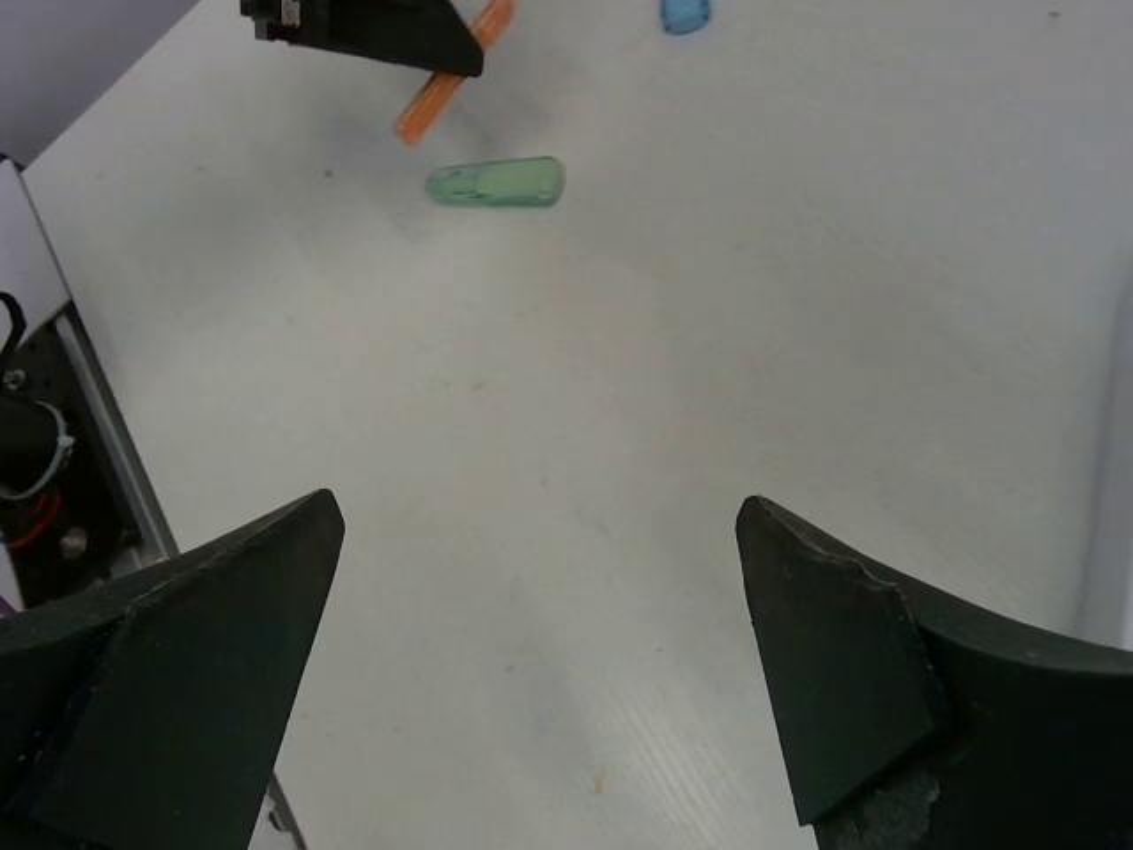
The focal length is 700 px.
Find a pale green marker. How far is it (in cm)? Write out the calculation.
Location: (533, 181)
Endpoints: (494, 162), (494, 206)
Span in pixels = 206 - 162 = 44 px
Real span ≈ 2.7 cm
Depth = focal length * real span / span in pixels = 700 * 2.7 / 44 = 43.0 cm
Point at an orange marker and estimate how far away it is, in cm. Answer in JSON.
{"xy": [443, 87], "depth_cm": 34.2}
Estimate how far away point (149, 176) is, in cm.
51.7
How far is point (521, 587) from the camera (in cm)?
33.4
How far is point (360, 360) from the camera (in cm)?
40.3
